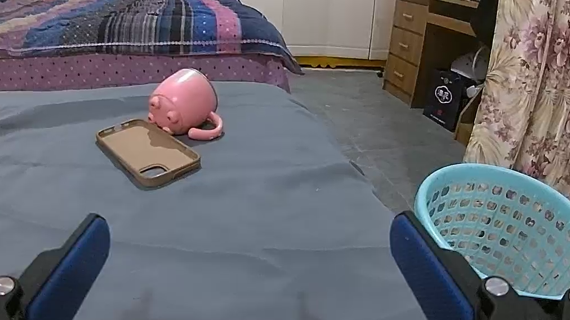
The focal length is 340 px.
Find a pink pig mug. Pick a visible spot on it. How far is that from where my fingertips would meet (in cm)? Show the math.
Where the fingertips would meet: pixel (250, 208), depth ≈ 12.9 cm
Pink pig mug: pixel (183, 101), depth ≈ 42.2 cm
Forward = object depth − fingertip depth = 42.2 − 12.9 = 29.3 cm
Right of the fingertips ≈ -8.1 cm
Down from the fingertips ≈ -5.1 cm
Distance = √(forward² + right² + down²) = √(29.3² + (-8.1)² + (-5.1)²) = 30.8 cm
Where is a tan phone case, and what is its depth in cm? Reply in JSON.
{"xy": [140, 146], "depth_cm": 40.3}
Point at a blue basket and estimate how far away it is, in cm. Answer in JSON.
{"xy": [520, 231], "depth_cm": 34.1}
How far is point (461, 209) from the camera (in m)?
0.386
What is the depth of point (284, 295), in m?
0.219
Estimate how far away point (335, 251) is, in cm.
25.9
